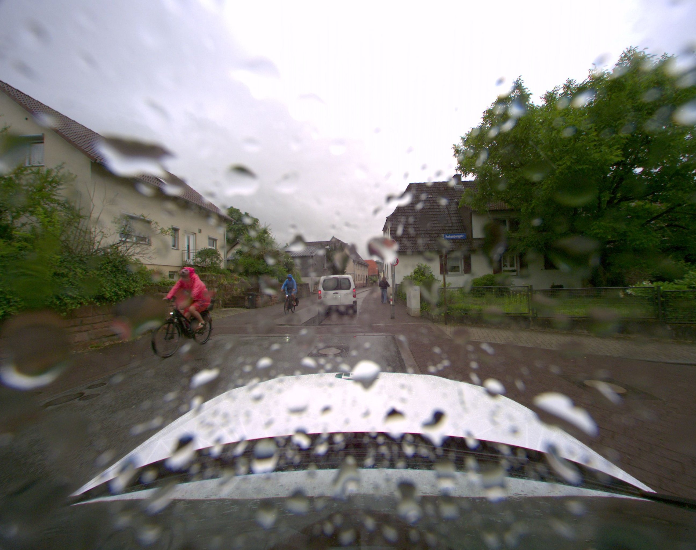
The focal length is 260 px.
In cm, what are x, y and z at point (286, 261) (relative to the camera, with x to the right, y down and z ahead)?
(-613, -106, 2387)

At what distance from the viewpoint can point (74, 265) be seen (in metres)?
5.67

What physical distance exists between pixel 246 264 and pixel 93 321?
1509 centimetres

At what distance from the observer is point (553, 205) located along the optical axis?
38.9 ft

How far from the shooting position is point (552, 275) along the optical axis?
1703 centimetres

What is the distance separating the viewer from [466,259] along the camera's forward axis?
56.9 feet

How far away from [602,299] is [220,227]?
2436 centimetres

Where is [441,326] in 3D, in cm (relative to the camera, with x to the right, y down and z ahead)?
(253, 149, 745)

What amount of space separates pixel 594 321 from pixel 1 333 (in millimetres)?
12638

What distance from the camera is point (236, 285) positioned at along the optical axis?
1711 centimetres

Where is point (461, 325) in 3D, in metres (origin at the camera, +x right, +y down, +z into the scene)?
(3.10, 1.45, 7.41)

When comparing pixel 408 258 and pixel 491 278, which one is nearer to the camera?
pixel 491 278

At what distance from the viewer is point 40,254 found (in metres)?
5.14

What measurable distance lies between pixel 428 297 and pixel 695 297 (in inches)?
250

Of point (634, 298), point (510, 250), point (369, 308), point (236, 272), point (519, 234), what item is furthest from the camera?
point (236, 272)

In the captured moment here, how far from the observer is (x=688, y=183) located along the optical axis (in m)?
11.0

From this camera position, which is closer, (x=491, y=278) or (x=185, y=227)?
(x=491, y=278)

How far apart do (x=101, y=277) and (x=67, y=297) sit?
902 mm

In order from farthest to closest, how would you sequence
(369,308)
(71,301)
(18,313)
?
(369,308), (71,301), (18,313)

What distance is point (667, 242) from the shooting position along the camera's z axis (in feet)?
39.5

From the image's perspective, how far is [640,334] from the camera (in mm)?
6525

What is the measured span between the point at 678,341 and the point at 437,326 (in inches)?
206
